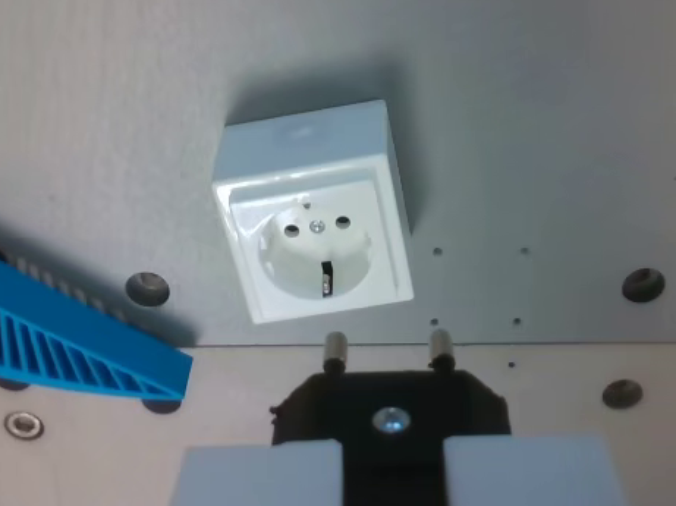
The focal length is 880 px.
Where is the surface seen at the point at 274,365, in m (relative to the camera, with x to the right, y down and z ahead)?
(-0.028, 0.051, 0.402)

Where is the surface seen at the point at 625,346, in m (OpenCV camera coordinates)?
(0.127, 0.042, 0.392)

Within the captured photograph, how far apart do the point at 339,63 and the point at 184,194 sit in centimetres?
8.3

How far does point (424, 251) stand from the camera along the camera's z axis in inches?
14.45

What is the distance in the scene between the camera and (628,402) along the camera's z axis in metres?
0.410

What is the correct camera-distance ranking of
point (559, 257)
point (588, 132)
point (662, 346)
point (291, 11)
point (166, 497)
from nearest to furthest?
1. point (291, 11)
2. point (588, 132)
3. point (559, 257)
4. point (662, 346)
5. point (166, 497)

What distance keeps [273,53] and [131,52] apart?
2.01 inches

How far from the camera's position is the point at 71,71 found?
1.078ft

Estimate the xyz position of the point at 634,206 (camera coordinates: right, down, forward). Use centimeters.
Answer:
(11.9, -1.9, 35.4)

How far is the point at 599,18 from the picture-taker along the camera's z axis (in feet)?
1.026

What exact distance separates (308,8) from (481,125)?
7.9 centimetres

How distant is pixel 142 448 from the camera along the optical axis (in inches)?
16.97

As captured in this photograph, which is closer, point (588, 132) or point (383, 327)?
point (588, 132)

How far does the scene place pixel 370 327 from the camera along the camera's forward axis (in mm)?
388

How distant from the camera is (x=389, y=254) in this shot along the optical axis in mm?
311

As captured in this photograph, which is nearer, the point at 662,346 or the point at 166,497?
the point at 662,346

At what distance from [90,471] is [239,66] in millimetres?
224

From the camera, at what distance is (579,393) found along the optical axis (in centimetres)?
40.7

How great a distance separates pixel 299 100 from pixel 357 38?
3.2 cm

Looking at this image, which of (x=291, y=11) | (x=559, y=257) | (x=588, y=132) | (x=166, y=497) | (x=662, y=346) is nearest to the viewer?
(x=291, y=11)

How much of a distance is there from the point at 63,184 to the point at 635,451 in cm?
28.7

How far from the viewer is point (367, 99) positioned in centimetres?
33.1

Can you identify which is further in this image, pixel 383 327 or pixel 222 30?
pixel 383 327
